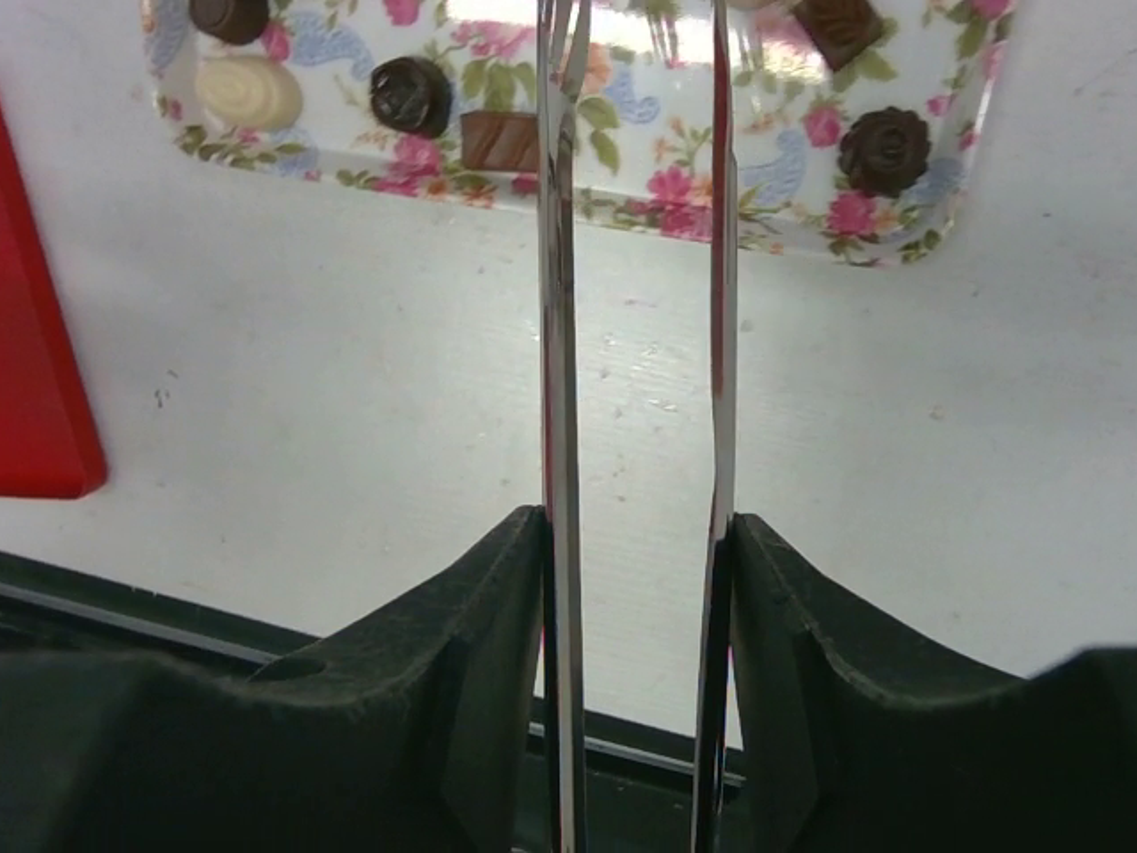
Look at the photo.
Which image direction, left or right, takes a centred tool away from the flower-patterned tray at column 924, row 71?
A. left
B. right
A
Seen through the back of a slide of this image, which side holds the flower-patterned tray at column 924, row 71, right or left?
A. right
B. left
B
